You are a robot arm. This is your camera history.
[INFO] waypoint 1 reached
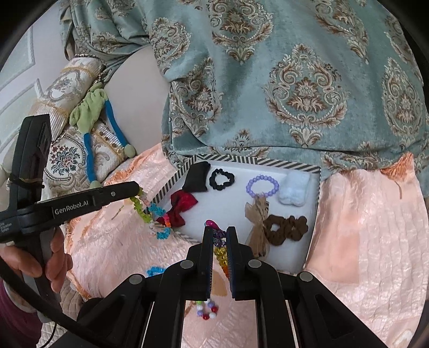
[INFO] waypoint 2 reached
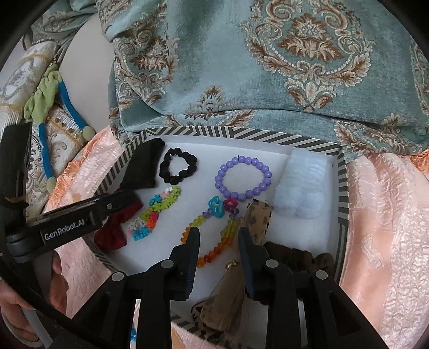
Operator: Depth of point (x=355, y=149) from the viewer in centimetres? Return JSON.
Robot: {"value_cm": 16.0}
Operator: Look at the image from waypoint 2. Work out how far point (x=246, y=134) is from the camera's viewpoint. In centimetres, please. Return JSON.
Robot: {"value_cm": 21.1}
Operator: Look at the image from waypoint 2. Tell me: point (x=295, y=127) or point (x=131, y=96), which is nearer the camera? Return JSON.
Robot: {"value": "point (x=295, y=127)"}
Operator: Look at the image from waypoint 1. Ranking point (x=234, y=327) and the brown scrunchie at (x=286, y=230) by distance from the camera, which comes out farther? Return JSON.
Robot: {"value": "brown scrunchie at (x=286, y=230)"}
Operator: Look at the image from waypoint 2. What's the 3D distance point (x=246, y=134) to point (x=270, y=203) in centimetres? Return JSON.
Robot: {"value_cm": 9.8}
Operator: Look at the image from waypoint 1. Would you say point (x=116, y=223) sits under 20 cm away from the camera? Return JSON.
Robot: {"value": false}
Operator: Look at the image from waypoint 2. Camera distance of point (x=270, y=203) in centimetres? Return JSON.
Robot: {"value_cm": 17.6}
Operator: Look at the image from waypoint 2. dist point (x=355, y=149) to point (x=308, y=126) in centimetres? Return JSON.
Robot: {"value_cm": 8.2}
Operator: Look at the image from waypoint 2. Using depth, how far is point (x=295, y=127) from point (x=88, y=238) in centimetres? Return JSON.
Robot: {"value_cm": 36.5}
